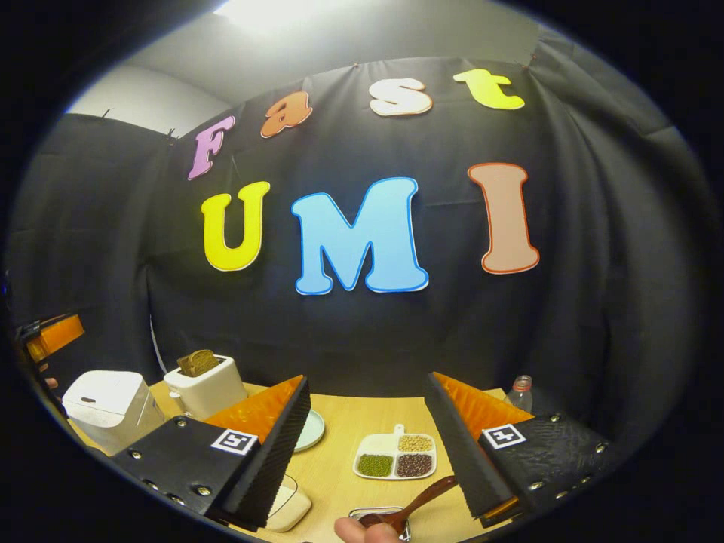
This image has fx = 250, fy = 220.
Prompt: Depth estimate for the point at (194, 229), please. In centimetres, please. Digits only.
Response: 71.3

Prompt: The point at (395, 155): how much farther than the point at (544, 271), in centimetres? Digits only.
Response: 9.2

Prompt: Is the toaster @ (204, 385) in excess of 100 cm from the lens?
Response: No.

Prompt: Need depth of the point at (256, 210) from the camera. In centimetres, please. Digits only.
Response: 65.4

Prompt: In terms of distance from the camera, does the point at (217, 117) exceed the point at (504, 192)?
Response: Yes.

